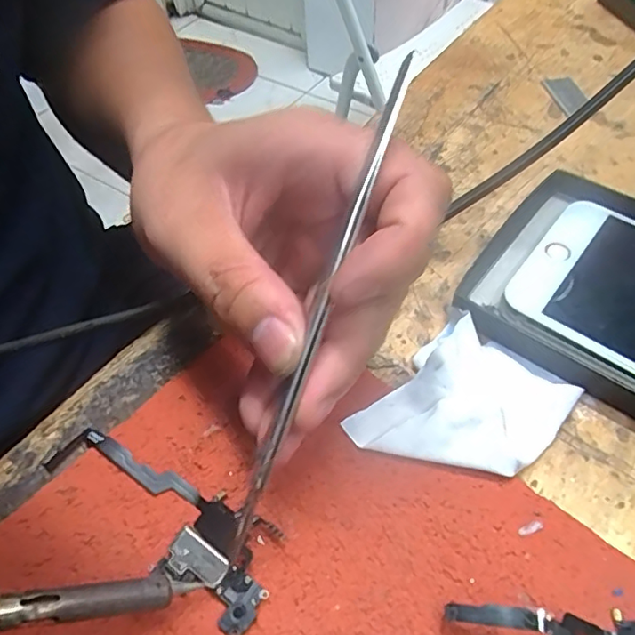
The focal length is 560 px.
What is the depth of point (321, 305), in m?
0.160
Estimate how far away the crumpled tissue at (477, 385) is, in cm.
19.8
